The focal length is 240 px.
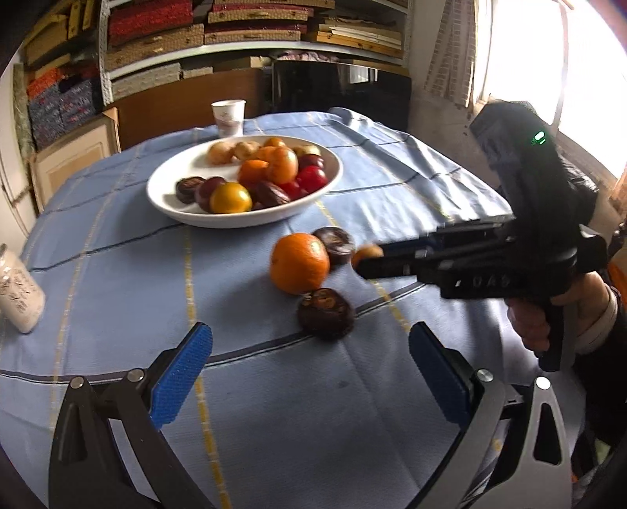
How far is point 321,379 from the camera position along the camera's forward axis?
0.145 metres

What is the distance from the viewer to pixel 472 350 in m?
0.156

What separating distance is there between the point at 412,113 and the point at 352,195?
1625 millimetres

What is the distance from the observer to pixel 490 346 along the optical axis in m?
0.156

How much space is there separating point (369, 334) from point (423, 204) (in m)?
0.227

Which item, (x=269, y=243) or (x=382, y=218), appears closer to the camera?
(x=269, y=243)

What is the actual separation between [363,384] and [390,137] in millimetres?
560

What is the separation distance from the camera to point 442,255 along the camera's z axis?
124 mm

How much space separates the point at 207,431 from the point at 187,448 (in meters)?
0.019

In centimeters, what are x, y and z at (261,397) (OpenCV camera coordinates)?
(-3.1, 8.8, 13.3)

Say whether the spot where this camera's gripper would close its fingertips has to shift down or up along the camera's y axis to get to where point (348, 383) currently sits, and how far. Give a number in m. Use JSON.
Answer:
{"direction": "down", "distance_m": 0.048}

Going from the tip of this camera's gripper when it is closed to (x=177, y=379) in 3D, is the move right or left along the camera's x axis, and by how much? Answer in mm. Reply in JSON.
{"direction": "left", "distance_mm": 49}

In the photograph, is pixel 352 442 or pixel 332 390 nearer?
pixel 352 442

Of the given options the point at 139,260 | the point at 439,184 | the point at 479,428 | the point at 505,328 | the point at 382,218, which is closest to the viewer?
the point at 479,428

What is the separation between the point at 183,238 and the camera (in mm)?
233

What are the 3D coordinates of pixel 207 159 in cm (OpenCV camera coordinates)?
(-16.5, -16.0, 34.1)

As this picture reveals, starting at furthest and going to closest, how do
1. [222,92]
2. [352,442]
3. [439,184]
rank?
[222,92] → [439,184] → [352,442]

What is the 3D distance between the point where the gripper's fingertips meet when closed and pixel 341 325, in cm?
3.6

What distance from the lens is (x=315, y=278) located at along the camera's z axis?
0.561 feet

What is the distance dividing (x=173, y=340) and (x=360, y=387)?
0.139 metres

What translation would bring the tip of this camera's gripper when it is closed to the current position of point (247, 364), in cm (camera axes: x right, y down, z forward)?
(-4.3, 3.8, 1.9)

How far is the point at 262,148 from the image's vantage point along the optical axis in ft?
1.009

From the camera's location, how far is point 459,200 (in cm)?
33.1

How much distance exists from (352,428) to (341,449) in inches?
0.59

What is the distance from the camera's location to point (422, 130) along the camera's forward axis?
1416 millimetres

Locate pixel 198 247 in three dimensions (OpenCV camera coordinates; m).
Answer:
(-0.112, -0.011, 0.225)

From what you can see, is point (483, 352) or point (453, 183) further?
point (453, 183)
